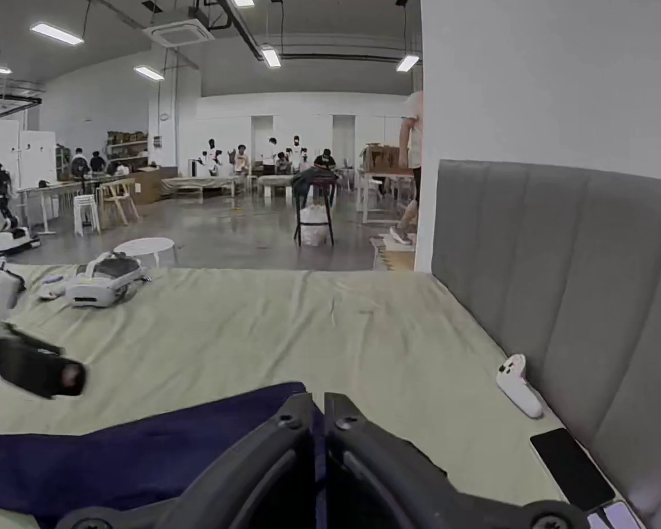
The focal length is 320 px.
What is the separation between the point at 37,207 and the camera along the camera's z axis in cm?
370.5

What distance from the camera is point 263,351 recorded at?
593mm

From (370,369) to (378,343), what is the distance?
92mm

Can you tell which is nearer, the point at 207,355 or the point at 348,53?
the point at 207,355

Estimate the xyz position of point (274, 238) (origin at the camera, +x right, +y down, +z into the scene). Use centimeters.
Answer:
(-62.1, -28.4, 355.9)

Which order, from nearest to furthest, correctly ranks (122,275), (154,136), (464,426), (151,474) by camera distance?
1. (151,474)
2. (464,426)
3. (122,275)
4. (154,136)

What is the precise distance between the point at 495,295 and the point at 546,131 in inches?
13.65

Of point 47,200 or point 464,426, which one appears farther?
point 47,200

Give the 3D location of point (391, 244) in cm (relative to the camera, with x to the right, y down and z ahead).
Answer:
(61.4, -19.9, 322.0)

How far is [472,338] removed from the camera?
0.646m

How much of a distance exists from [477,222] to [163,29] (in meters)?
5.954

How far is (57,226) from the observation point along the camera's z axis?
13.139 feet

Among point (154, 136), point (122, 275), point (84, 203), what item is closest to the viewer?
point (122, 275)

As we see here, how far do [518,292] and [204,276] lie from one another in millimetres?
865

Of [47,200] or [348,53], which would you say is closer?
[47,200]

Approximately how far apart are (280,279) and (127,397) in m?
0.591

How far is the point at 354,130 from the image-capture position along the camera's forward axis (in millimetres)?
6744

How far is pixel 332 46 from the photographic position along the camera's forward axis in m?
6.647

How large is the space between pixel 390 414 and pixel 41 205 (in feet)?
18.804

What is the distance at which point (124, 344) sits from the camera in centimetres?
56.8

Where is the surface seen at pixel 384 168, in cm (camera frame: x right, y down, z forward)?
(70.9, -125.4, 410.5)

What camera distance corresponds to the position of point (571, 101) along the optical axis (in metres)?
0.398

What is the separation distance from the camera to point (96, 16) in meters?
4.385
